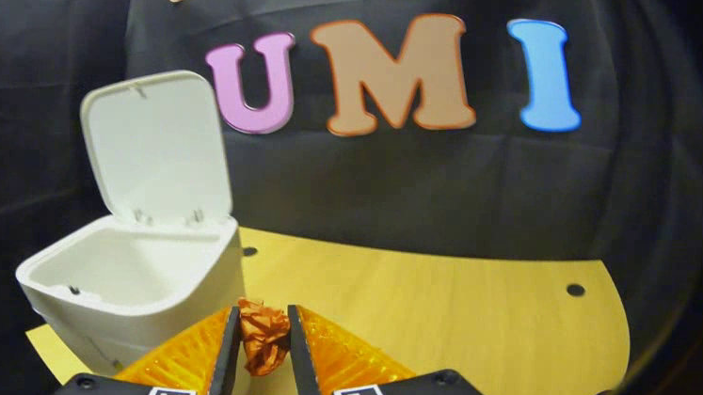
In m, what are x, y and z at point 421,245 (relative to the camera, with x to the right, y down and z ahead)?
(0.182, 0.133, 0.765)

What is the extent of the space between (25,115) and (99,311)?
1.089 metres

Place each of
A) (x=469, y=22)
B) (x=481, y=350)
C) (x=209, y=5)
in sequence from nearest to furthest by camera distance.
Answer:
(x=481, y=350) < (x=469, y=22) < (x=209, y=5)

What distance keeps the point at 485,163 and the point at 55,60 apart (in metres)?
1.391

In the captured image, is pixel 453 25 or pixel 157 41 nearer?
pixel 453 25

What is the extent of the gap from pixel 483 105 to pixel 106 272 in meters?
0.752

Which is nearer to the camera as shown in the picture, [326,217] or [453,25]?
[453,25]

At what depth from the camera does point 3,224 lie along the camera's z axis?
1.734 ft

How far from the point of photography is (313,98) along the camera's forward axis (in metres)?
0.732

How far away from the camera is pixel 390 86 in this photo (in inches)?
26.51

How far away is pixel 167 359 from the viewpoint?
0.269ft

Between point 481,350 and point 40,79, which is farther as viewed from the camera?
point 40,79

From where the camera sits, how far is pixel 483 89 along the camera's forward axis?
615mm

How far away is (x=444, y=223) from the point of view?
0.731m

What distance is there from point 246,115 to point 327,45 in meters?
0.313

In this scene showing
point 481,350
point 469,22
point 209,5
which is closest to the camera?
point 481,350

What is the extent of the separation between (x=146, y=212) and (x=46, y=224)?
3.121 feet

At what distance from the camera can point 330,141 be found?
758 millimetres

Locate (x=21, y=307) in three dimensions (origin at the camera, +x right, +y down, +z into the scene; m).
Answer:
(-1.164, 0.488, 0.561)

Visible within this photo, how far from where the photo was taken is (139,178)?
0.277 metres

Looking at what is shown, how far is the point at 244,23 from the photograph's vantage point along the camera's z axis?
70.8cm

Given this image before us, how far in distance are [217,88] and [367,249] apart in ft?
2.147

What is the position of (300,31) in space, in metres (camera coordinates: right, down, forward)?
(-0.095, -0.478, 0.680)
